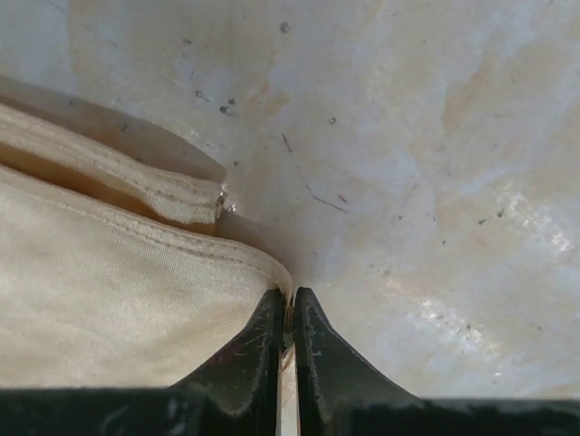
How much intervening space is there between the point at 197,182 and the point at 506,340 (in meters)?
0.127

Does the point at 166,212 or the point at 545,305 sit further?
the point at 545,305

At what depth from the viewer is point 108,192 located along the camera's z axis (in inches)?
5.15

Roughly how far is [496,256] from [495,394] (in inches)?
3.11

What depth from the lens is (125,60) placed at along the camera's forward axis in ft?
0.369

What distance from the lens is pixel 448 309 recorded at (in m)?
0.162

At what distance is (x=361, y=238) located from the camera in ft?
0.471

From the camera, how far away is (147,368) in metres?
0.176

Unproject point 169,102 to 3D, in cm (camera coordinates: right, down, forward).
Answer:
(-3.0, -2.9, 11.8)

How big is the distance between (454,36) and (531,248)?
0.244 ft

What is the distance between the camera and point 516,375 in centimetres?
18.4

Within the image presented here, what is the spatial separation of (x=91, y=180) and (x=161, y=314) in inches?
2.02

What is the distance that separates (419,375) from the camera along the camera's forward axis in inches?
7.27

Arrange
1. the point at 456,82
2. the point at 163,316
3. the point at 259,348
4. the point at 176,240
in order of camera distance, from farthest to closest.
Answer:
the point at 163,316
the point at 176,240
the point at 456,82
the point at 259,348

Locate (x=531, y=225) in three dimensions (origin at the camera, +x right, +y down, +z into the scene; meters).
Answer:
(0.074, 0.002, 0.140)

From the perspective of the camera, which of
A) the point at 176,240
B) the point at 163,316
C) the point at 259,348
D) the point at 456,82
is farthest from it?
the point at 163,316

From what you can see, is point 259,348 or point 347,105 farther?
point 347,105

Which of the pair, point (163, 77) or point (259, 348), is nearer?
point (259, 348)

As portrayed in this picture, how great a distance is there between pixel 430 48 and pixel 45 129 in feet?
0.318

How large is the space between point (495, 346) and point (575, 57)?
0.355ft

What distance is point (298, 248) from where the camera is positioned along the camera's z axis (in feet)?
0.480

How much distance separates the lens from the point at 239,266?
142 millimetres

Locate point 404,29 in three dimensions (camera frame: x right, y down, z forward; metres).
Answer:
(0.026, -0.043, 0.107)
